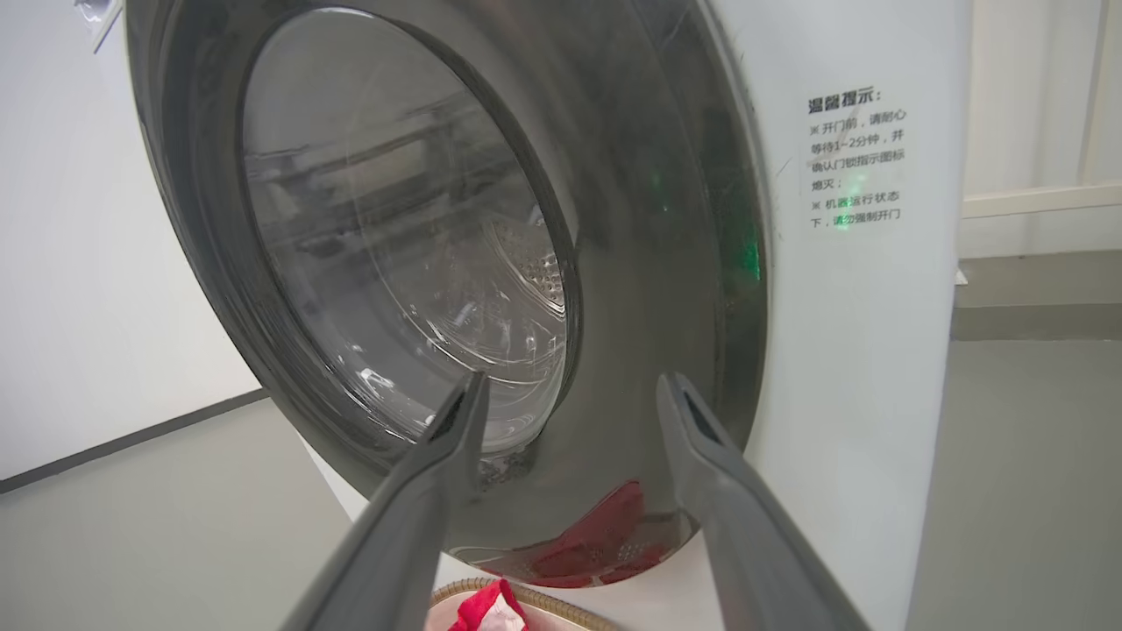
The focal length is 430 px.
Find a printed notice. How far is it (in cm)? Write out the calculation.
Location: (855, 143)
Opposite edges: (857, 88), (857, 232)
Size in pixels = 232 - 88 = 144 px
True size ≈ 5.0 cm
Depth = focal length × true size / size in pixels = 430 × 5.0 / 144 = 14.9 cm
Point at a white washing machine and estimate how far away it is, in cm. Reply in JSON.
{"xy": [578, 195], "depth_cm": 17.3}
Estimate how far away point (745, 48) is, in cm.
15.4
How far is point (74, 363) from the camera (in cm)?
153.3
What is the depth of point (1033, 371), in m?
0.710
